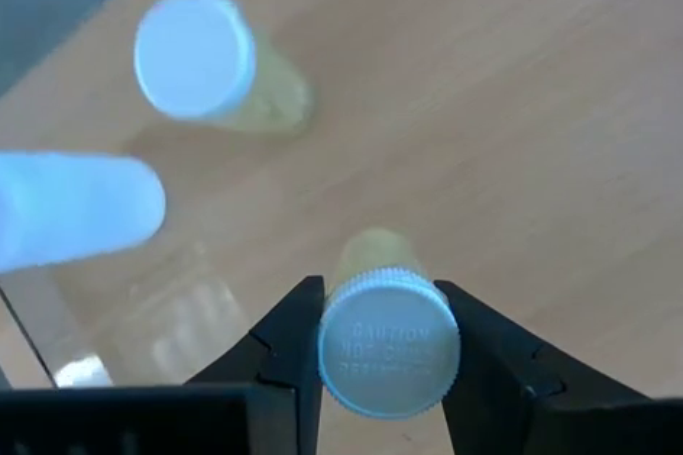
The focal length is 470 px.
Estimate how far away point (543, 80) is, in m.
0.141
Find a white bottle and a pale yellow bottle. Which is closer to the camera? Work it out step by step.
White bottle: at (41, 207), depth ~ 11.8 cm
Pale yellow bottle: at (385, 338), depth ~ 8.4 cm
Compare the depths: 8.4 < 11.8
Closer to the camera: pale yellow bottle
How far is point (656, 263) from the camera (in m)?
0.139
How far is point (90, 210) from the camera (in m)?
0.132
